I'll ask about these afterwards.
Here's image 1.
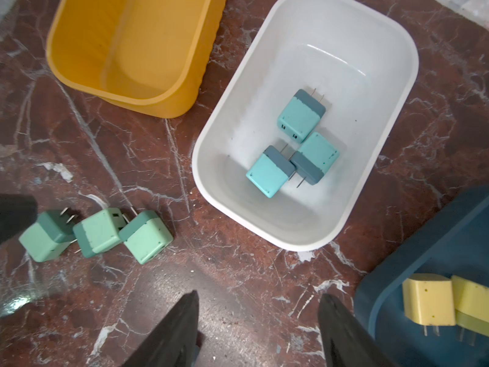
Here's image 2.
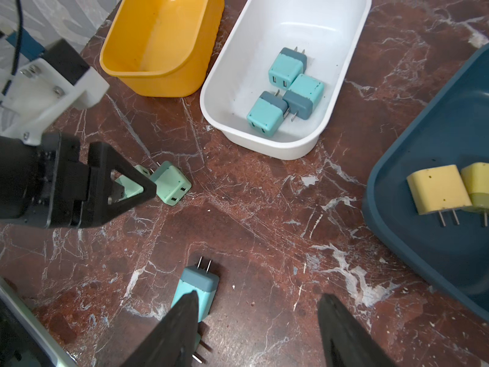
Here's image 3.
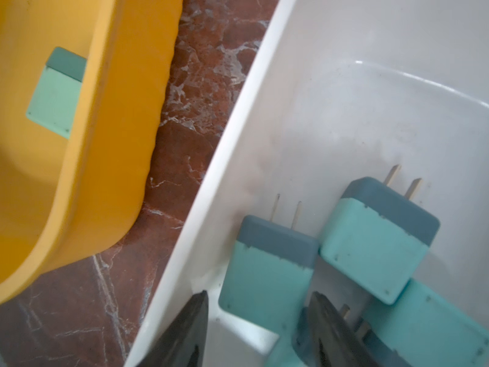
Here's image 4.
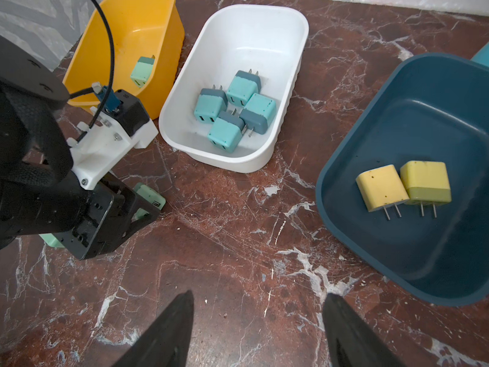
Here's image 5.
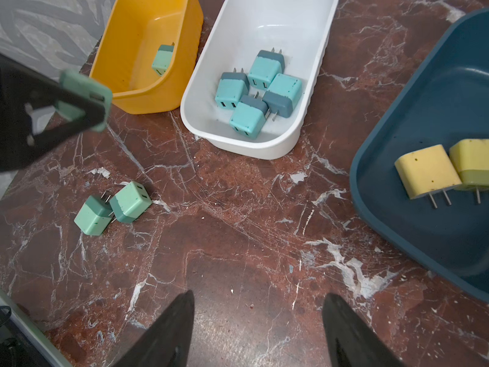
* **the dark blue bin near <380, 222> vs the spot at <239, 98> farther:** The spot at <239, 98>
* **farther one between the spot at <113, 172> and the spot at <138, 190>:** The spot at <113, 172>
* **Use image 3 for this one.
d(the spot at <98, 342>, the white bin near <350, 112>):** 8.6 inches
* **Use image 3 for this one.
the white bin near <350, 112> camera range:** 5.0 inches
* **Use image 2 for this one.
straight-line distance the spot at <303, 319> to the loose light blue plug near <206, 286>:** 4.5 inches
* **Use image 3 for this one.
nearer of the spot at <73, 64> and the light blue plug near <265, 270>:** The light blue plug near <265, 270>
